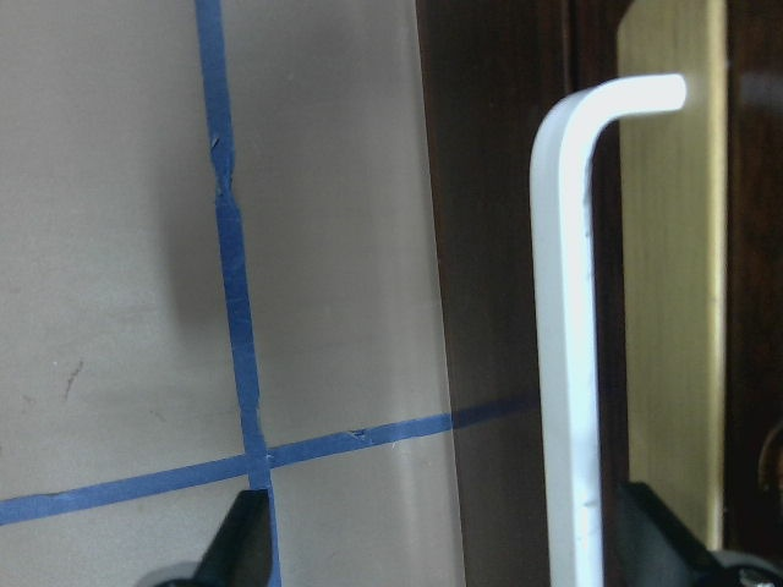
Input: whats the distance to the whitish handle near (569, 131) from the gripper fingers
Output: approx 0.104 m
